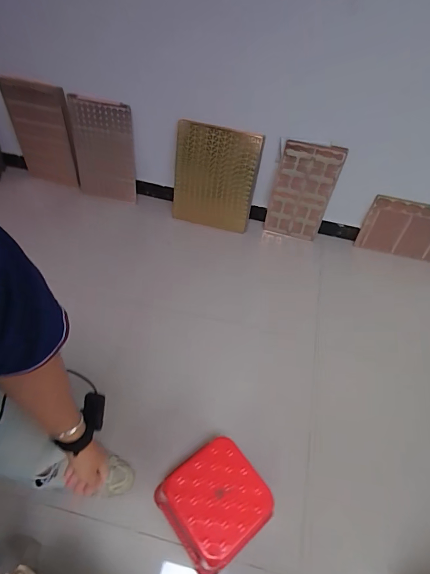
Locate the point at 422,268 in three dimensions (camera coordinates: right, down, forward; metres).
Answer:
(1.075, -0.098, 1.785)

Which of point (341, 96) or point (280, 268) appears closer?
point (341, 96)

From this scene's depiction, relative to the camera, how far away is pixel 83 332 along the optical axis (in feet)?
5.650

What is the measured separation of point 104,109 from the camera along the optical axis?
5.087ft

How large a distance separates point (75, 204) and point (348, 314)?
5.310ft

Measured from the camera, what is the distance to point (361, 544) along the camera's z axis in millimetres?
1468

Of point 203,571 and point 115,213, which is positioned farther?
point 115,213

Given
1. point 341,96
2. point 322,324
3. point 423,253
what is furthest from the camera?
point 322,324

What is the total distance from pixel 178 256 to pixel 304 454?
44.82 inches

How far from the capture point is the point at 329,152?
1.488 metres

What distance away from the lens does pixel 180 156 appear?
1705 mm

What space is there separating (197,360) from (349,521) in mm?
980

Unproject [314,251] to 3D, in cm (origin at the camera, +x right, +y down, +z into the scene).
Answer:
(54.7, -19.5, 189.7)

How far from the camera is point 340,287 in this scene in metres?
1.927

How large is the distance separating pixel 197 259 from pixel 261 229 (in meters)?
0.382

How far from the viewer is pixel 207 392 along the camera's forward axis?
5.622 ft

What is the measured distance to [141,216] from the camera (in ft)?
6.130

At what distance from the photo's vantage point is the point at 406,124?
148.3cm

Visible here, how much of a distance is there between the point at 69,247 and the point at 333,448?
164.5cm

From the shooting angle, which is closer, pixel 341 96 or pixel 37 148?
pixel 341 96

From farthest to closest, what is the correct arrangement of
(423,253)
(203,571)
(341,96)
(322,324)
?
(322,324) > (423,253) > (341,96) > (203,571)

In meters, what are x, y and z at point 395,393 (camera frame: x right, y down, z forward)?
(0.931, 0.549, 1.782)

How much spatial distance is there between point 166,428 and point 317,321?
3.381ft
